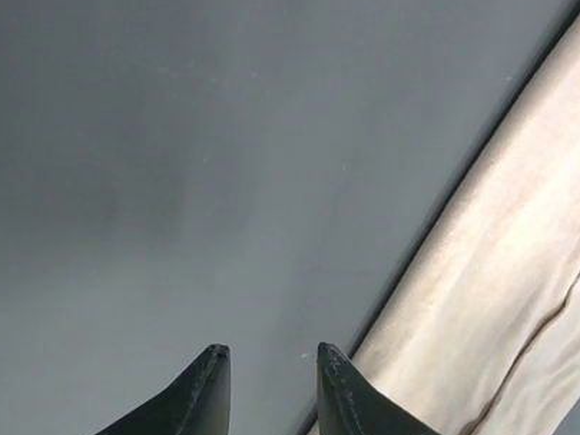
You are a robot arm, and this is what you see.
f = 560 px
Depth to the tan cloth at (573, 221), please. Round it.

about 27 centimetres

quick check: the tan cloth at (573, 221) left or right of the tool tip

right

